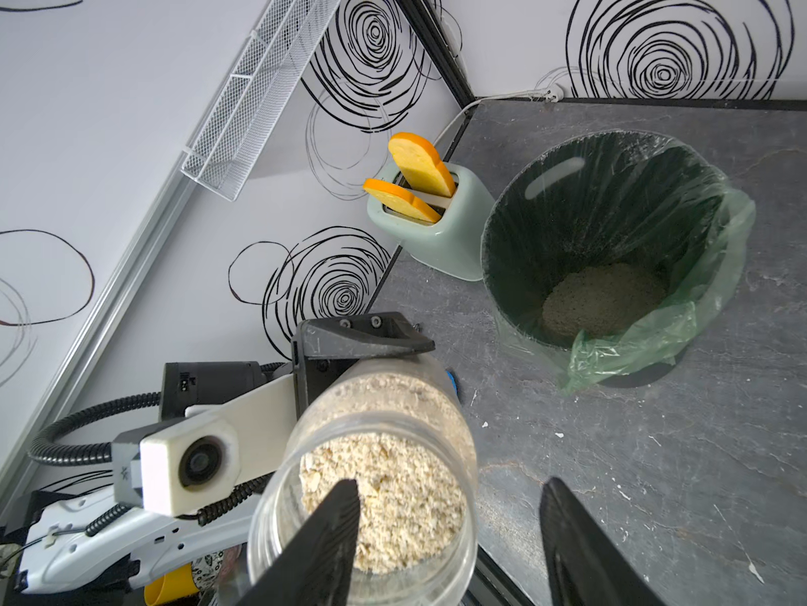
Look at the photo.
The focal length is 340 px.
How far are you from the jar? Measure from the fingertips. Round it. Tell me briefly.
0.05 metres in a straight line.
